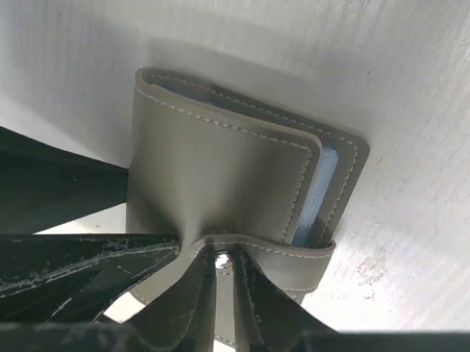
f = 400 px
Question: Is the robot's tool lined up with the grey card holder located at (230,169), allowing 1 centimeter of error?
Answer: No

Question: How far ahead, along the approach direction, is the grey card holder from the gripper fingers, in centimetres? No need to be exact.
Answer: About 2 centimeters

